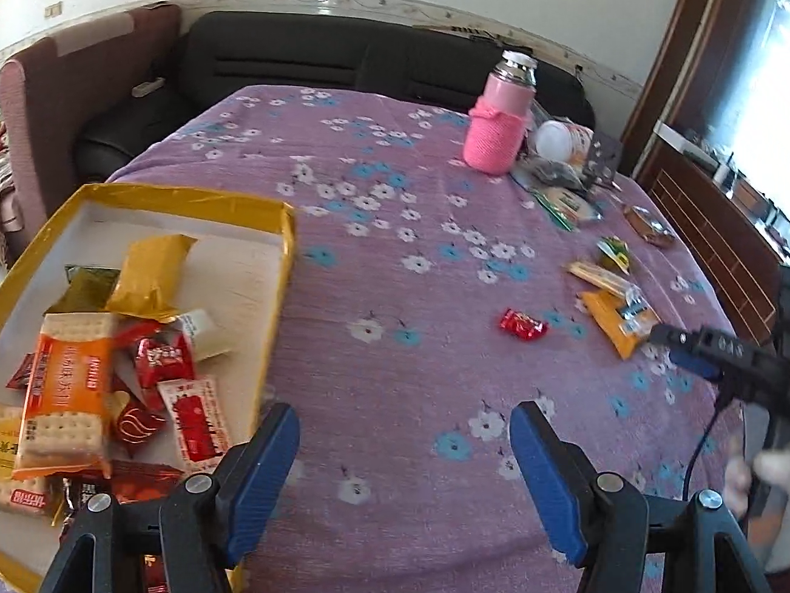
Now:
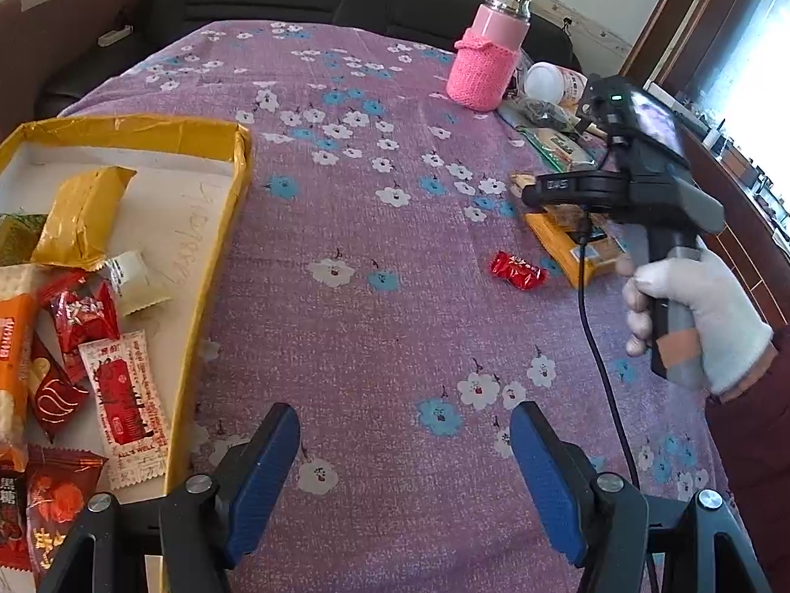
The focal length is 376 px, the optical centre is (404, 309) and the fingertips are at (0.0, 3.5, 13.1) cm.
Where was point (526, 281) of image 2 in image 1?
[529, 334]
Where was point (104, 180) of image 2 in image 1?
[171, 246]
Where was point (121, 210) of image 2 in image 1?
[185, 272]
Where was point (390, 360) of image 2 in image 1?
[413, 400]
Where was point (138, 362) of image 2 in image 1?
[210, 398]
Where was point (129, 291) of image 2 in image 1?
[201, 341]
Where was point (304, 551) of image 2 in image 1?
[341, 547]
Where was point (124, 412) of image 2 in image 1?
[198, 436]
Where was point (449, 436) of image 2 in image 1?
[461, 462]
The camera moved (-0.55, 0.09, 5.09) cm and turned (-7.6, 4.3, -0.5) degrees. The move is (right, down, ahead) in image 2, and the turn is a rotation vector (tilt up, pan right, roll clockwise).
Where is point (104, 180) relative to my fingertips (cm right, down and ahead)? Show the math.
Match in image 1: (171, 246)
Lens distortion: too large to triangulate
Estimated depth: about 16.6 cm
Right of the camera: about -18.5 cm
Down from the camera: about -8.0 cm
From the fingertips = (right, down, depth) - fingertips = (-18.5, -8.0, 16.6) - (0.0, 3.5, 13.1) = (-18.5, -11.5, 3.5) cm
Would closing now pinch that exact spot? no
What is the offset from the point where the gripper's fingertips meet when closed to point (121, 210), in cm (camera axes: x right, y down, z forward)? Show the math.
Match in image 1: (185, 272)
Lens distortion: too large to triangulate
Estimated depth: about 19.4 cm
Right of the camera: about -19.1 cm
Down from the camera: about -6.7 cm
From the fingertips = (right, down, depth) - fingertips = (-19.1, -6.7, 19.4) - (0.0, 3.5, 13.1) = (-19.1, -10.2, 6.3) cm
Would closing now pinch that exact spot? no
